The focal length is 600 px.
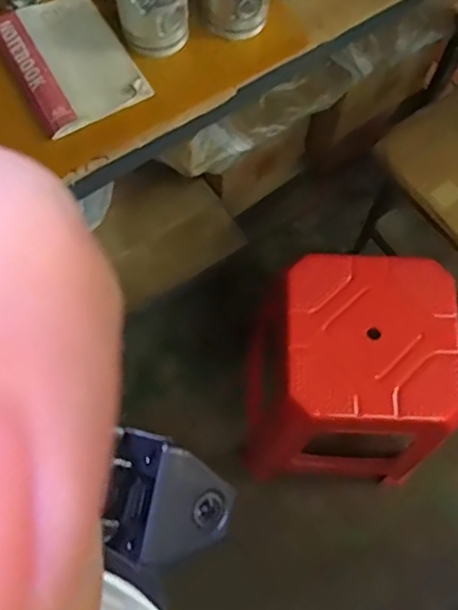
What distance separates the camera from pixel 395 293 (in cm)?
95.0

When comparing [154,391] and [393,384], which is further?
[154,391]

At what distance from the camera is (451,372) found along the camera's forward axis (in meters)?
0.902

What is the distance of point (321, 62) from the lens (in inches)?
40.37

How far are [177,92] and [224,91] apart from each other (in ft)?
0.207

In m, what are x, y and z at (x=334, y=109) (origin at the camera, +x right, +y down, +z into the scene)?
(0.210, -0.389, 1.196)

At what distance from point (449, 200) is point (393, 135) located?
14.9 cm

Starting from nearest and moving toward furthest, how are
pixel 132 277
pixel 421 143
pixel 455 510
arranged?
pixel 421 143
pixel 132 277
pixel 455 510

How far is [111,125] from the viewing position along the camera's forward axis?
77.4 cm

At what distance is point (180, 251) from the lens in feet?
4.114

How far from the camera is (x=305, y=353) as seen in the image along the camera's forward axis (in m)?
0.917

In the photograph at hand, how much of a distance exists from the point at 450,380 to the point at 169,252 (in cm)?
61.8

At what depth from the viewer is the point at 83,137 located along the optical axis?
0.767 metres

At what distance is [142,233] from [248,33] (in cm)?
53.0

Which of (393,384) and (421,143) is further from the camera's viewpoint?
(421,143)

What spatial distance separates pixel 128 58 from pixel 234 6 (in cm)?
15.2

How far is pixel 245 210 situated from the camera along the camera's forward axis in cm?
131.0

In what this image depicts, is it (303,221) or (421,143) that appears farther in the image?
(303,221)

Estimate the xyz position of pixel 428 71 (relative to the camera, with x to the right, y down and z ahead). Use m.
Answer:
(0.433, -0.507, 1.307)

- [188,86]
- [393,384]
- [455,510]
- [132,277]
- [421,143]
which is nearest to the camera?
[188,86]

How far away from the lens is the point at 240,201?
1.340 meters

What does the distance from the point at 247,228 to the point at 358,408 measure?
1.801 feet

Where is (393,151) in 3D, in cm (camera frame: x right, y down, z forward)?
(27.9, -26.0, 102.1)
